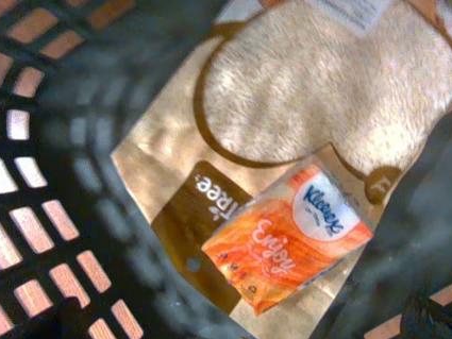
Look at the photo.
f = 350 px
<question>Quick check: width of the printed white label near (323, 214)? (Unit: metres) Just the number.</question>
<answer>0.025</answer>
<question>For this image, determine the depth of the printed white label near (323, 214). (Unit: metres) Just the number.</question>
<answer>0.166</answer>
